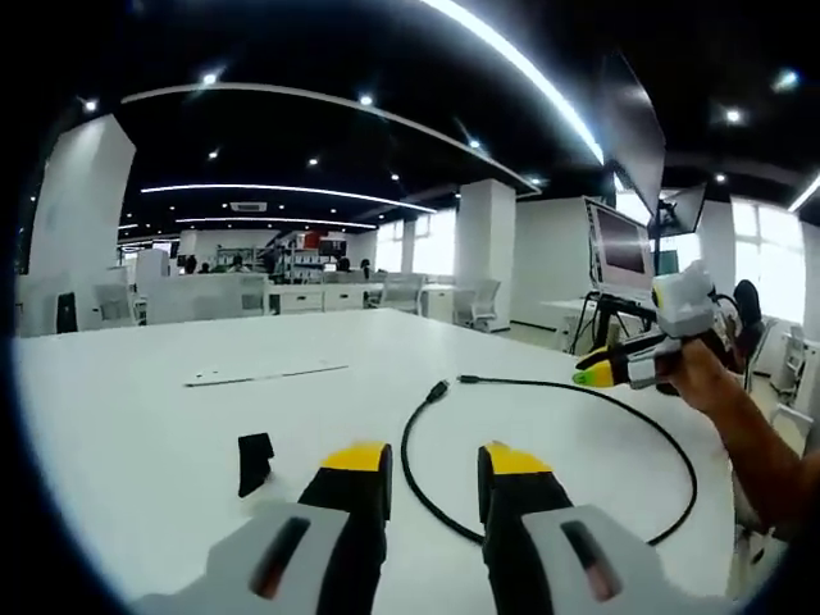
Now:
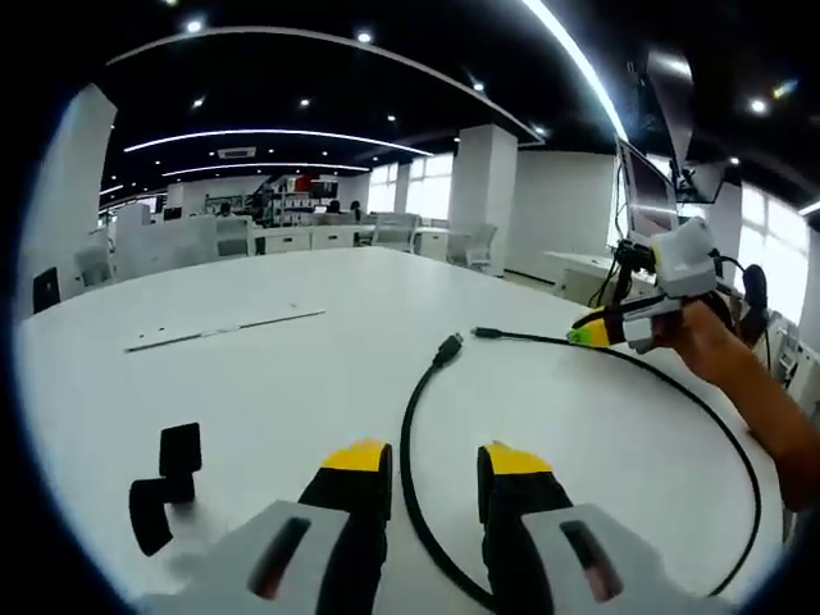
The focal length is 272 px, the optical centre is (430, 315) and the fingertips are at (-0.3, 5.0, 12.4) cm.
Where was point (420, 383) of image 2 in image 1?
[417, 413]
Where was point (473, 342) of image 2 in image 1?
[458, 386]
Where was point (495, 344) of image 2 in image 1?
[476, 386]
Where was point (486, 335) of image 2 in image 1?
[469, 380]
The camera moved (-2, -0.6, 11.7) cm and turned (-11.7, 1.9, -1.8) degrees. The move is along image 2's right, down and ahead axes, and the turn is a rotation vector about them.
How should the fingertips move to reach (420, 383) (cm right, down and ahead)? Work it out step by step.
Same point in image 1: (417, 413)
Lens distortion: too large to triangulate
Estimated depth ≈ 20.8 cm
Right of the camera = (x - centre x) · depth / focal length = (420 - 430) · 20.8 / 272 = -0.8 cm
Down from the camera = (y - centre y) · depth / focal length = (383 - 315) · 20.8 / 272 = 5.2 cm
From the fingertips = (right, down, depth) - fingertips = (-0.8, 5.2, 20.8) - (-0.3, 5.0, 12.4) = (-0.5, 0.2, 8.4) cm
Between the fingers? no
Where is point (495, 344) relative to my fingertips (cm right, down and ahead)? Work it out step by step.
Same point in image 1: (476, 386)
Lens distortion: small
Without the rotation = (476, 386) rotated by (11.7, -1.9, 1.8) degrees = (464, 330)
Shift in x = 464 - 495 = -31 px
Pixels from centre = 464 - 430 = 34 px
Depth = (focal length · move right - pixels from centre · move ahead) / shift = (272 · (-2) - 34 · 11.7) / (-31) = (-544 - 397.8) / (-31) = -941.8 / (-31) = 30.4 cm
Right of the camera = (x - centre x) · depth / focal length = (495 - 430) · 30.4 / 272 = 7.3 cm
Down from the camera = (y - centre y) · depth / focal length = (344 - 315) · 30.4 / 272 = 3.2 cm
From the fingertips = (right, down, depth) - fingertips = (7.3, 3.2, 30.4) - (-0.3, 5.0, 12.4) = (7.6, -1.8, 18.0) cm
Between the fingers? no
